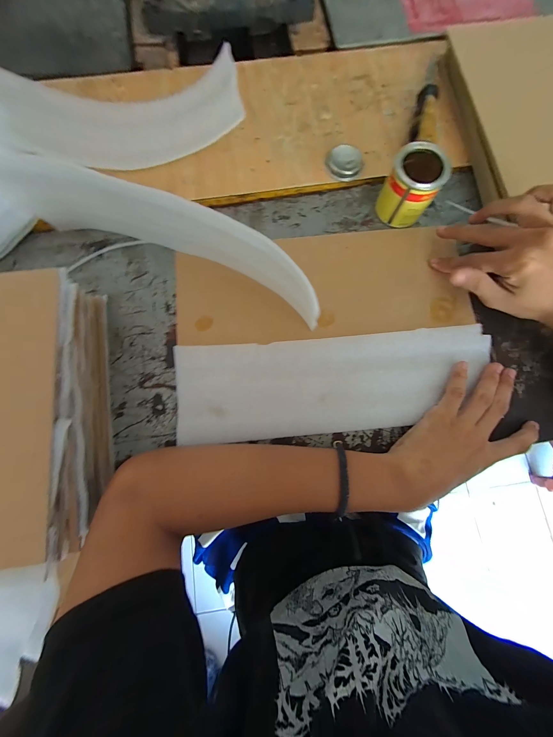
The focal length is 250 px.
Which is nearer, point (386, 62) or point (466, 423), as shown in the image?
point (466, 423)

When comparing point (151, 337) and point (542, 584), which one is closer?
point (151, 337)

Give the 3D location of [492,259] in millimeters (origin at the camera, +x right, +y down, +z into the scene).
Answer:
(216, -109, 247)

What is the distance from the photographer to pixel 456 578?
3.618 feet

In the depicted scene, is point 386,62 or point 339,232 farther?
point 386,62

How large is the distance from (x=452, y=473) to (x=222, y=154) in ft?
1.47

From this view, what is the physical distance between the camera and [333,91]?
0.34m

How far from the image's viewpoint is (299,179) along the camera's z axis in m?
0.32

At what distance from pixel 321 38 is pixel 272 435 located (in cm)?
56.9

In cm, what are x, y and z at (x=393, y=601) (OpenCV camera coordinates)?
(13.5, 26.9, 28.4)

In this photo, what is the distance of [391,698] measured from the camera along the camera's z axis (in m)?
0.21

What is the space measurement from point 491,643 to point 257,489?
12.44 inches

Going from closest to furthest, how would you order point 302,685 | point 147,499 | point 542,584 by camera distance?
point 147,499
point 302,685
point 542,584

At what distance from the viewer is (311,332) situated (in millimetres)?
284

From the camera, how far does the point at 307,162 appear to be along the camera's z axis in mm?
319

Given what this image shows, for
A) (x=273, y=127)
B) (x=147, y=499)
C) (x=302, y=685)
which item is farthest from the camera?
(x=273, y=127)

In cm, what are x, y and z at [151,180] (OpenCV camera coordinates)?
(-15.3, -23.1, 30.2)

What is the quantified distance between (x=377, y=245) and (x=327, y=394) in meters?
0.20

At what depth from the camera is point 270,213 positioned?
314mm

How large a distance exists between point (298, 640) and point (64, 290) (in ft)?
1.37

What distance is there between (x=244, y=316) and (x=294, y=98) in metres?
0.32

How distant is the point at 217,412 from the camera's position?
263mm

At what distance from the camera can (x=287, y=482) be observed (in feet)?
0.72
